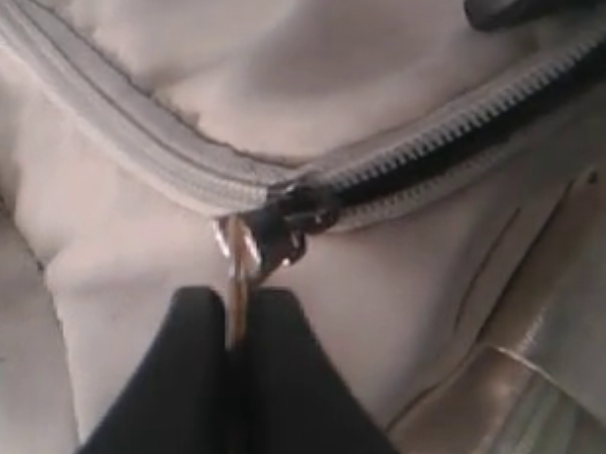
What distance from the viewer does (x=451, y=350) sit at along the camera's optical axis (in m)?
0.176

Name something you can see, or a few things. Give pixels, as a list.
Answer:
- slider [289, 218]

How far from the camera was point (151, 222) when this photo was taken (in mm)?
185

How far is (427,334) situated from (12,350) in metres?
0.076

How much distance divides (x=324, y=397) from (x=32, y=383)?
0.099m

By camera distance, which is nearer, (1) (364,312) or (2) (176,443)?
(2) (176,443)

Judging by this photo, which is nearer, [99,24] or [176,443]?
[176,443]

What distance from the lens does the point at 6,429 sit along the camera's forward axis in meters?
0.172

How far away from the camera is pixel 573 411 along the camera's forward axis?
7.14 inches

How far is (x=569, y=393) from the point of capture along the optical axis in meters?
0.180

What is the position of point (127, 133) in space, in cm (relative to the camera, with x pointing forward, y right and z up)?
(18.5, -3.4, 1.8)

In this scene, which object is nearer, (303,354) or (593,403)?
(303,354)

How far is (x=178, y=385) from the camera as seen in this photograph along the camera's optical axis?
0.307 feet

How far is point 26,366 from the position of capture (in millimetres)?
179

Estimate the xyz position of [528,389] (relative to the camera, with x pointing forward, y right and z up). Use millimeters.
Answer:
(180, 39, -28)

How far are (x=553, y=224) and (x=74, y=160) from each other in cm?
9.6

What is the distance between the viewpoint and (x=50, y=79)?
19.5 centimetres
